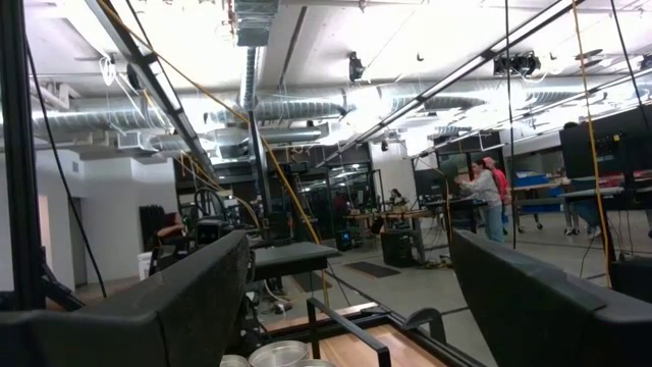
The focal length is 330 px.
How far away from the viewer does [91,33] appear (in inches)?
108.64

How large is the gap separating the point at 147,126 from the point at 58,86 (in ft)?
3.106

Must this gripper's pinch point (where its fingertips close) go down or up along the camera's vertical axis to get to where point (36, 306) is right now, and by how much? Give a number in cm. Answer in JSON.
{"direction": "down", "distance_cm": 19.6}

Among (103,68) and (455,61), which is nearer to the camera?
(103,68)

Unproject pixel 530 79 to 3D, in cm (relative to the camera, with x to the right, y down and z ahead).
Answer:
(284.0, -145.6, 450.5)

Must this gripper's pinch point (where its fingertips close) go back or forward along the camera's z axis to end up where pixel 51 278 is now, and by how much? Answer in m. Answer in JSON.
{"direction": "forward", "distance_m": 0.502}

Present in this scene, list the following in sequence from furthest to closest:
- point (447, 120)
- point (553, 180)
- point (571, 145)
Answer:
point (447, 120), point (553, 180), point (571, 145)

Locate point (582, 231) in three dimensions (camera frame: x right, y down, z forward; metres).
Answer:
(3.569, 0.648, 4.516)

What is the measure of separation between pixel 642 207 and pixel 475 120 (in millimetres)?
3416

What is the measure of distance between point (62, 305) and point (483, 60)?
440.5 cm

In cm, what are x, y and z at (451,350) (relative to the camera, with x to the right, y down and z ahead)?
(22.8, 29.4, 58.4)

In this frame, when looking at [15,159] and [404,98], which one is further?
[404,98]

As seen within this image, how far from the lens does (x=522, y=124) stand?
499.6cm

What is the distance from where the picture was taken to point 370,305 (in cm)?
89.8

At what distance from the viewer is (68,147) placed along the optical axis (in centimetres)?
446.9

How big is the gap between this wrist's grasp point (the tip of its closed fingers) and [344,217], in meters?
5.338

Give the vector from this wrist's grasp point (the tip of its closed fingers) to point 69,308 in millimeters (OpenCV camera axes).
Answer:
(-497, 218, 518)

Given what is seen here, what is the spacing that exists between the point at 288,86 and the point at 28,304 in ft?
13.190

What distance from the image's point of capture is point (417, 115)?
5085mm

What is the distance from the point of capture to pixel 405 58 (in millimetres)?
3924

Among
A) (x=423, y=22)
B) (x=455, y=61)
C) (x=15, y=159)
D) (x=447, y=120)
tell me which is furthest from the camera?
(x=447, y=120)

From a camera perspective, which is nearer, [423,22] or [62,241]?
[423,22]

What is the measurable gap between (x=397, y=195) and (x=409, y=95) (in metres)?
1.500

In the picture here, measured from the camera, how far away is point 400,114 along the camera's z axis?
486.2 cm

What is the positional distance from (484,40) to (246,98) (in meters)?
2.805

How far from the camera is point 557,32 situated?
143.08 inches

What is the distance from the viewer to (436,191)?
4307 mm
